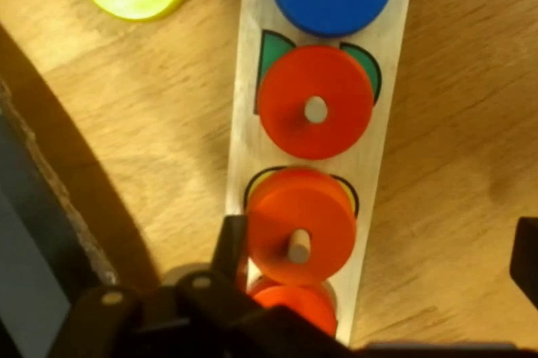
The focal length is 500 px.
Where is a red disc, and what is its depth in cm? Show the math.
Pixel: (318, 76)
Edge pixels: (274, 142), (356, 61)
Apparent span = √((356 − 274)² + (142 − 61)²) = 115 px
Physical span ≈ 3.7 cm
Depth = focal length × physical span ÷ apparent span = 500 × 3.7 ÷ 115 = 16.1 cm
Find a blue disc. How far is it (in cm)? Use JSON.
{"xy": [330, 8], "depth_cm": 15.1}
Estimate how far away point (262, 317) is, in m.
0.095
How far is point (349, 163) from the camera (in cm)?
17.5
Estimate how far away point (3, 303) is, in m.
0.158
